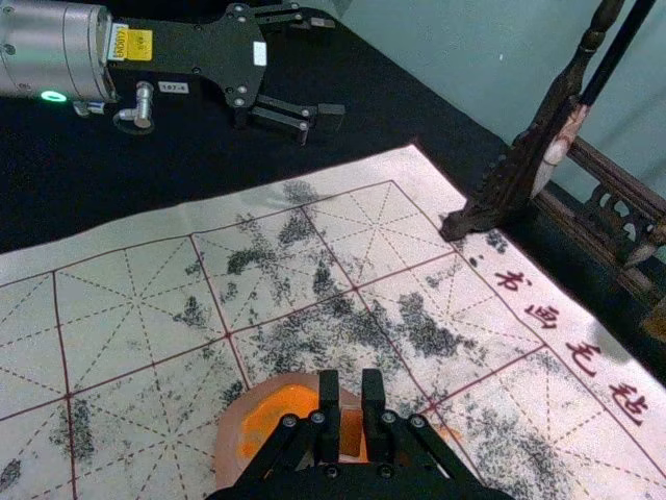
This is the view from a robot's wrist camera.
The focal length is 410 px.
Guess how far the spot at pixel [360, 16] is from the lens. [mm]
Around 624 millimeters.
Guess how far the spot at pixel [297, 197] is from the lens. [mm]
Around 373 millimeters.
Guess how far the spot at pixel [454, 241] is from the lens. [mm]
Around 351 millimeters.
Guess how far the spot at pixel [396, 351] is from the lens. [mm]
Around 276 millimeters.
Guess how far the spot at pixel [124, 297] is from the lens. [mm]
Around 287 millimeters.
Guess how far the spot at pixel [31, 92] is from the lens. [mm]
Around 246 millimeters.
